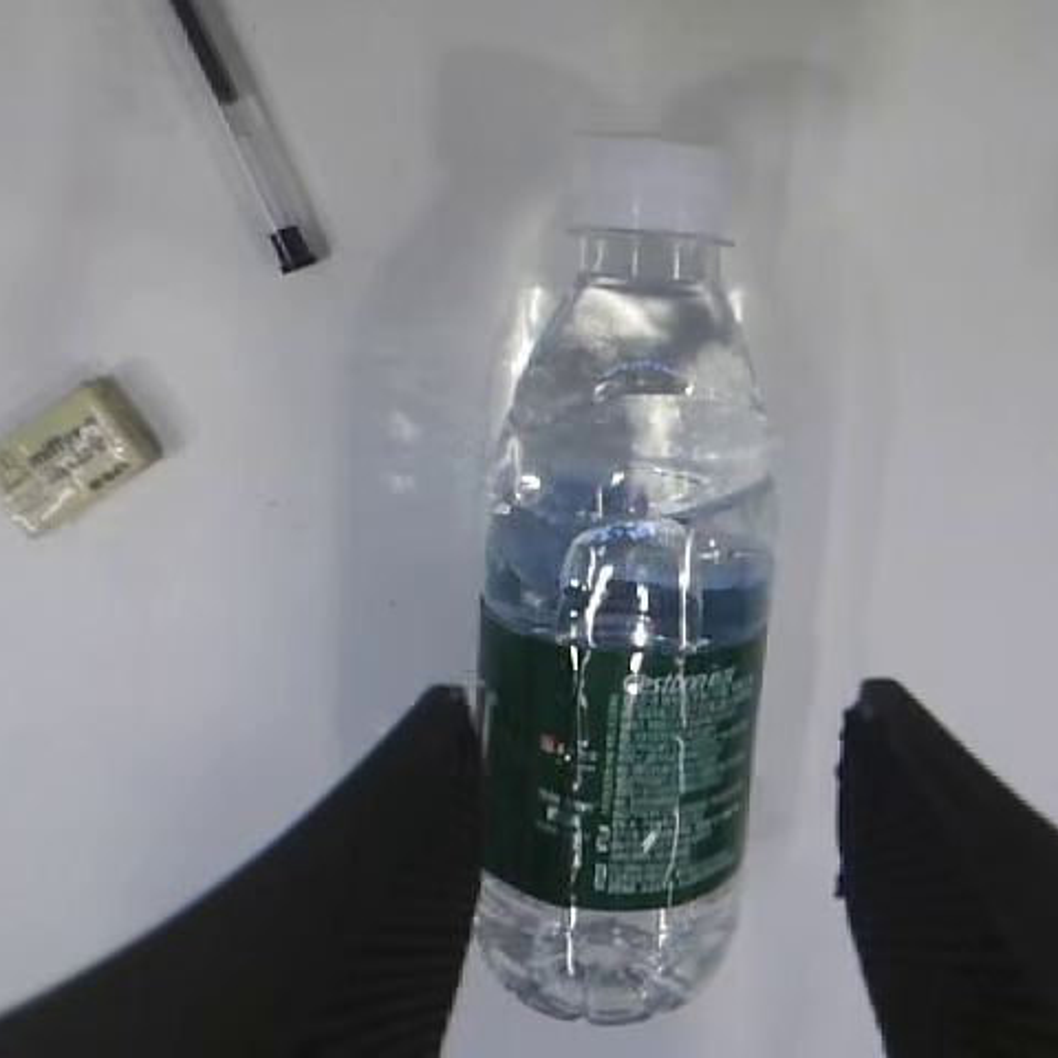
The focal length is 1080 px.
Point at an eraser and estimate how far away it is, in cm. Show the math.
Position in the image: (67, 455)
Edge pixels: (38, 411), (98, 498)
Span in the image = sqrt((98 - 38)**2 + (498 - 411)**2) = 106 px
Physical span ~ 2.2 cm
Depth = focal length * physical span / span in the image = 1080 * 2.2 / 106 = 22.4 cm
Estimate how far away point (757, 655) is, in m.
0.221
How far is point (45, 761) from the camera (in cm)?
26.7
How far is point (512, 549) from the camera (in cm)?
21.2
